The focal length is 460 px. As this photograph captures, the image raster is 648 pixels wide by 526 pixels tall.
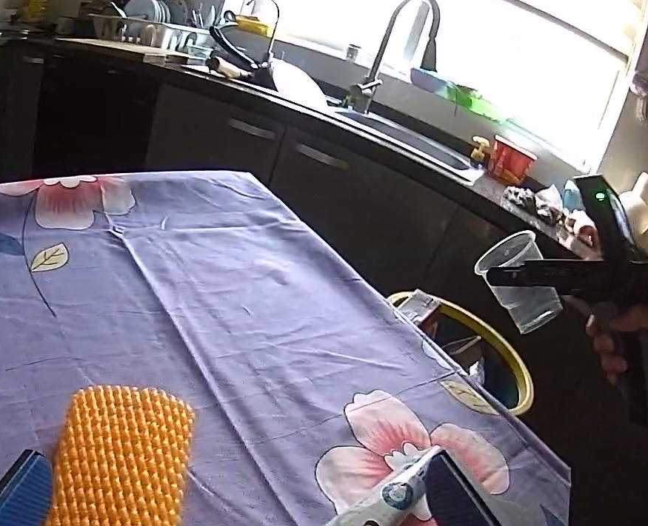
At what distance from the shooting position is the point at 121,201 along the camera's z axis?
44.9 centimetres

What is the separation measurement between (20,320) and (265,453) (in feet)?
0.630

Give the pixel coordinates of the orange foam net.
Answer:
(114, 517)

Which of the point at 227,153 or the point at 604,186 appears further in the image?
the point at 227,153

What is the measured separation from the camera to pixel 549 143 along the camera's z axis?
4.193 feet

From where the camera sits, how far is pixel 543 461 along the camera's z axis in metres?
0.336

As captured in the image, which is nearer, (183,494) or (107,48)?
(183,494)

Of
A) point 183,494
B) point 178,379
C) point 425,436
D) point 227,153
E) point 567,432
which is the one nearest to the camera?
point 183,494

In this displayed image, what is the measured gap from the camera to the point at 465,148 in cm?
132.0

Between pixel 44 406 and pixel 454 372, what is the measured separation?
0.339 metres

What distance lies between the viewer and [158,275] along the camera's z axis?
1.212 feet

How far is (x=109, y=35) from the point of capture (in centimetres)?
140.8

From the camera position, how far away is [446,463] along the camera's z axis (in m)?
0.101

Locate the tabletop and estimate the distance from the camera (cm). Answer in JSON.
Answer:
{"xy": [242, 290], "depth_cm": 39.8}

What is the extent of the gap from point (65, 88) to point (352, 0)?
3.354 ft

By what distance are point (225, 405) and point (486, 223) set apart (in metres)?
0.709

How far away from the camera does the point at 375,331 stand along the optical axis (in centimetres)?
41.8

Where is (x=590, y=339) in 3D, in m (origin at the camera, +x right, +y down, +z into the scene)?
(0.542, 0.129, 0.794)

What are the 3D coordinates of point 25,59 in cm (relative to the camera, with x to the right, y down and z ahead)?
(-103.1, -80.4, 129.2)
